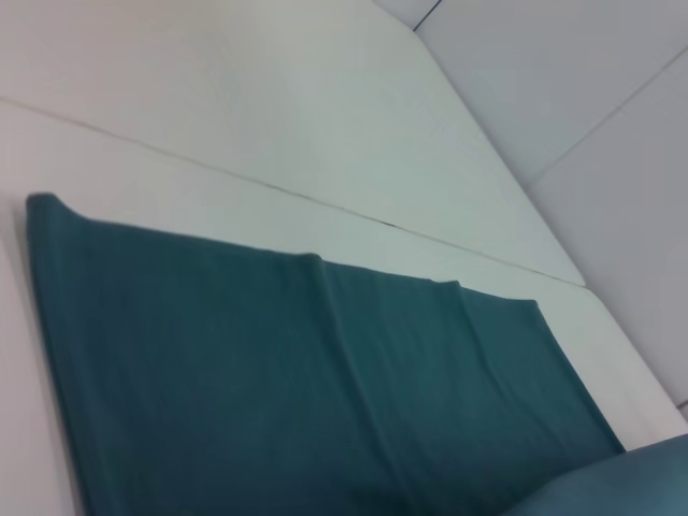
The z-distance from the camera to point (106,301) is 296mm.
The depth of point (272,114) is 556mm.
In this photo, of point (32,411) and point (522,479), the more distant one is point (522,479).
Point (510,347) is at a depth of 575mm.
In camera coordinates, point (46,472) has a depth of 237mm.
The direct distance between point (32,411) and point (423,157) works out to 587mm.
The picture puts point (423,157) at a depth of 764mm.
